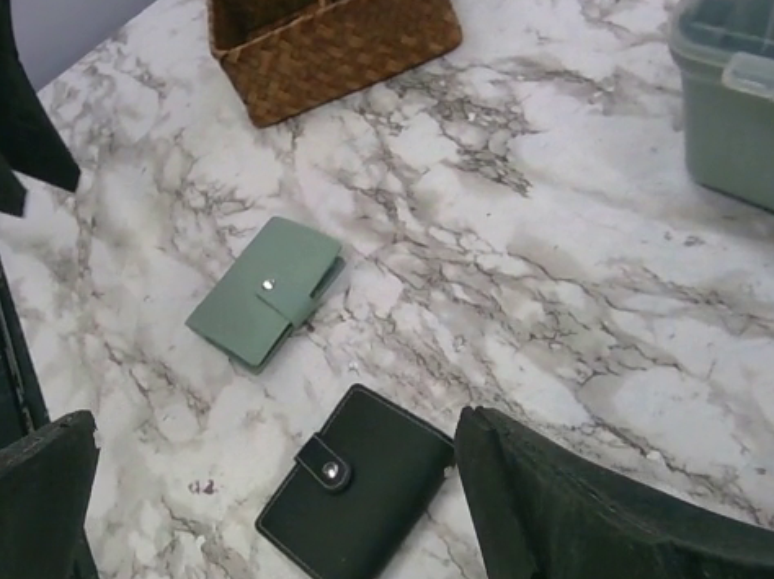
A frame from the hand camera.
In the gripper's forward direction, the gap from the tips to the sage green card holder at (x=276, y=281) measures 24 cm.
In the gripper's forward direction, the gap from the tips to the black snap wallet at (x=368, y=475) measures 9 cm.
In the left-right direction, the black snap wallet at (x=368, y=475) is displaced from the claw by 4 cm to the right.
The side of the gripper that the sage green card holder at (x=276, y=281) is on is the left.
